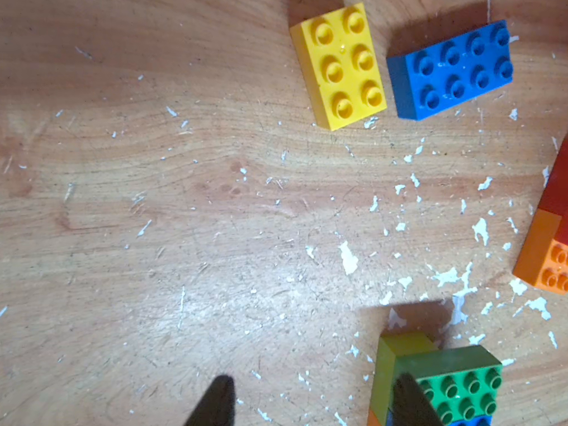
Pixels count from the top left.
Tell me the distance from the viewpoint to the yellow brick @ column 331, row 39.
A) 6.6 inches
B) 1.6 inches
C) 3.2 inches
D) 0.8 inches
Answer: A
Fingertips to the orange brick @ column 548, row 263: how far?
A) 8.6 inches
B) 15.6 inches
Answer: A
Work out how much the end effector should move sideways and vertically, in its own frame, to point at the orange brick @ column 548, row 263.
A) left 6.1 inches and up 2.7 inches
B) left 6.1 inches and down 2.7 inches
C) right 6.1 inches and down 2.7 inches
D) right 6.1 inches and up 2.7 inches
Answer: C
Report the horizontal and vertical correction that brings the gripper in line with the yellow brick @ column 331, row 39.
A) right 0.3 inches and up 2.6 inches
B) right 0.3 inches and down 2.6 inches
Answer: A
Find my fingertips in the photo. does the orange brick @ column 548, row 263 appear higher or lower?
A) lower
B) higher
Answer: B
